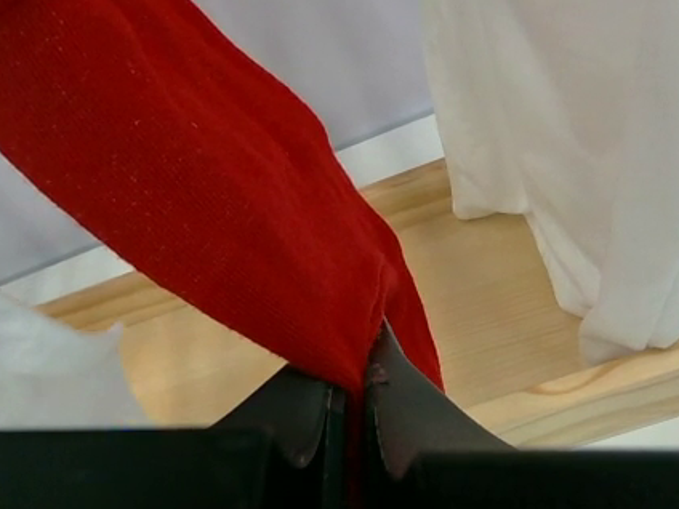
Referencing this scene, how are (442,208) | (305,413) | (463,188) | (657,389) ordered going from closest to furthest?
1. (305,413)
2. (657,389)
3. (463,188)
4. (442,208)

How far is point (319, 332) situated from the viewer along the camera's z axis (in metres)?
0.103

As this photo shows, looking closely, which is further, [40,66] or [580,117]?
[580,117]

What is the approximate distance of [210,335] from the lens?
1.725ft

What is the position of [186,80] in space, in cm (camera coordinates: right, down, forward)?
(-2.7, -3.1, 11.1)

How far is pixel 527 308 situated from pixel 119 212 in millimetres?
382

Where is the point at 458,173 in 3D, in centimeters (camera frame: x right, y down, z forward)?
(8.8, -6.0, 46.2)

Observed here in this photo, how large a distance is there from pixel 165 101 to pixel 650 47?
0.172 meters

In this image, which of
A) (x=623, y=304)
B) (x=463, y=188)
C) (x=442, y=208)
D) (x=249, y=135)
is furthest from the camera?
(x=442, y=208)

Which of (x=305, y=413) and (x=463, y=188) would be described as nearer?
(x=305, y=413)

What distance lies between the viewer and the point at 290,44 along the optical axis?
59.7cm

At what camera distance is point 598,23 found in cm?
25.2

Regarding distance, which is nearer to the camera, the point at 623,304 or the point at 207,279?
the point at 207,279

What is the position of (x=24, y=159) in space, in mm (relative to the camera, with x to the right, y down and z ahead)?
(-46, -14, 91)

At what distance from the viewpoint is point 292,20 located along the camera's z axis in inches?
22.94

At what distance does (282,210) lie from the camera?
11.1 cm

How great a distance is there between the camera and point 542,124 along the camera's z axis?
36.1cm

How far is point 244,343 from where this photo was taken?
19.99 inches

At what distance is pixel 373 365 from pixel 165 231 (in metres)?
0.040

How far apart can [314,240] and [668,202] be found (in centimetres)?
17.5

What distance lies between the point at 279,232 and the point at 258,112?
0.114 ft

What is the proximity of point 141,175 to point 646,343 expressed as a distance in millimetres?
302

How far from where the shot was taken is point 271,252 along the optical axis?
0.104 meters
